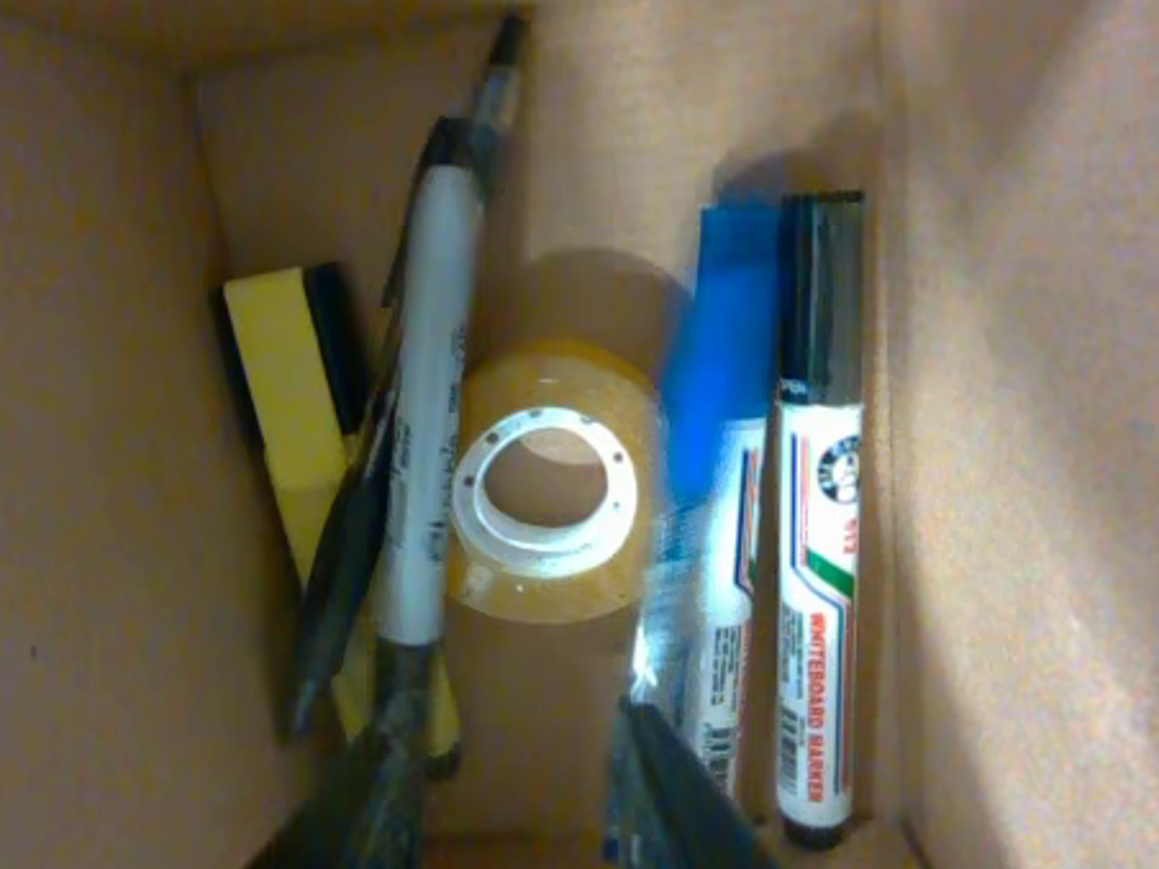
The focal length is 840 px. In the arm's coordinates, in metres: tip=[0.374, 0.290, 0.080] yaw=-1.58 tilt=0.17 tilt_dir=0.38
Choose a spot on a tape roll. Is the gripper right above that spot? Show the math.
Tape roll: pixel (539, 572)
Where the gripper would land: (552, 490)
Offset right in the picture ≈ -0.002 m
Offset up in the picture ≈ -0.011 m
Picture right, in the arm's axes = (cos(yaw), sin(yaw)) = (cos(-1.58), sin(-1.58)) = (-0.009, -1.000)
Picture up, in the arm's axes = (-sin(yaw), cos(yaw)) = (1.000, -0.009)
Move = offset right * picture right + offset up * picture up = -0.002 * (-0.009, -1.000) + (-0.011) * (1.000, -0.009) = (-0.011, 0.002) m
New position = tip + move = (0.374, 0.290) + (-0.011, 0.002) = (0.363, 0.292) m
Distance to move = sqrt((-0.011)^2 + 0.002^2) = 0.011 m
Lined up (within 0.02 m)? 0.011 < 0.02, so yes
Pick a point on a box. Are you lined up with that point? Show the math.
Box: pixel (26, 155)
Where the gripper would land: (552, 490)
Offset right in the picture ≈ -0.071 m
Offset up in the picture ≈ 0.066 m
Picture right, in the arm's axes = (cos(yaw), sin(yaw)) = (cos(-1.58), sin(-1.58)) = (-0.009, -1.000)
Picture up, in the arm's axes = (-sin(yaw), cos(yaw)) = (1.000, -0.009)
Move = offset right * picture right + offset up * picture up = -0.071 * (-0.009, -1.000) + 0.066 * (1.000, -0.009) = (0.067, 0.070) m
New position = tip + move = (0.374, 0.290) + (0.067, 0.070) = (0.441, 0.360) m
Distance to move = sqrt(0.067^2 + 0.070^2) = 0.097 m
Lined up (within 0.02 m)? 0.097 >= 0.02, so no
